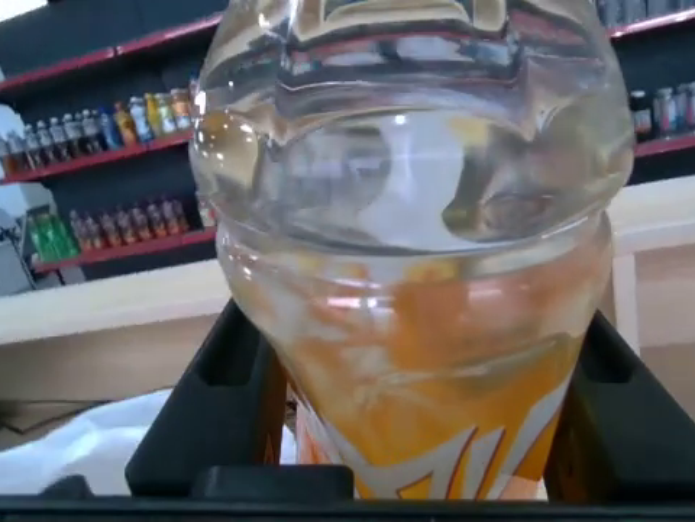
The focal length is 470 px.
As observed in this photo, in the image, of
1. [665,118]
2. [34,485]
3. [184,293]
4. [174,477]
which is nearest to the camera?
[174,477]

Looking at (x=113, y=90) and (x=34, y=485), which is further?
(x=113, y=90)

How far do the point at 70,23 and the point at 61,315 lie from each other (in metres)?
1.860

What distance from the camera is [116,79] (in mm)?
1927

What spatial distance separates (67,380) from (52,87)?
173.7 cm

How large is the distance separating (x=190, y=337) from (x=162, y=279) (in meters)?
0.087

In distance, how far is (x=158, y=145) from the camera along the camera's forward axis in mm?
1938

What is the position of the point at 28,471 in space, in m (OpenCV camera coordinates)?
(-0.242, 0.160, 0.365)

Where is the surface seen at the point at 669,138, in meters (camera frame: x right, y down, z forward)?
(1.193, -0.454, 1.681)

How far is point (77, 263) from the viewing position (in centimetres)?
221.0

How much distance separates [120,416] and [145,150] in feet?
5.770

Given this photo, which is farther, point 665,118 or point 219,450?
point 665,118

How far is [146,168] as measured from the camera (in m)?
2.214

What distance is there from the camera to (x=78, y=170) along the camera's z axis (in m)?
2.223

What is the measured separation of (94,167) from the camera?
2.228 meters

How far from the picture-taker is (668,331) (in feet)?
1.674

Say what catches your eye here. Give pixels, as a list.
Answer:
- bottle [410,290]

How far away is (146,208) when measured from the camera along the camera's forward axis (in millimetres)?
2156
